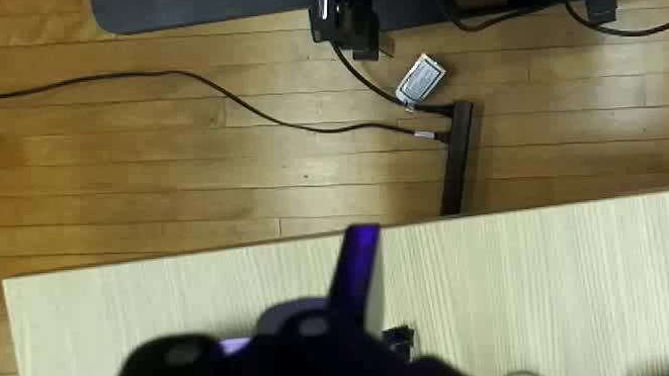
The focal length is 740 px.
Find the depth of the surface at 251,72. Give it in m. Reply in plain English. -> The z-distance from the camera to the surface at 251,72 is 1.43 m.
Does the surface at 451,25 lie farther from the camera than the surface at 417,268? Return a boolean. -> True
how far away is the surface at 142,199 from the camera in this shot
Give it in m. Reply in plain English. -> The surface at 142,199 has a depth from the camera of 1.51 m.
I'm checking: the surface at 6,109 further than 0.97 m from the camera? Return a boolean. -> True
